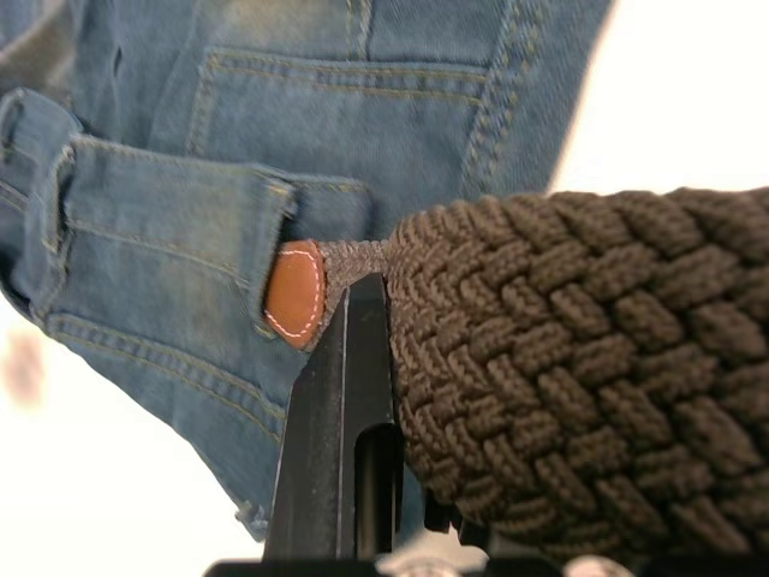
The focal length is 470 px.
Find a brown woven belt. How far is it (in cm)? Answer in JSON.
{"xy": [580, 348], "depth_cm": 5.6}
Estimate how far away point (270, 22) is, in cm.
19.3
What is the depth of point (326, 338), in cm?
8.0
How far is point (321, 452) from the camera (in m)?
0.062
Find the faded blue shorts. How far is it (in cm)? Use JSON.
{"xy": [204, 132], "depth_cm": 20.1}
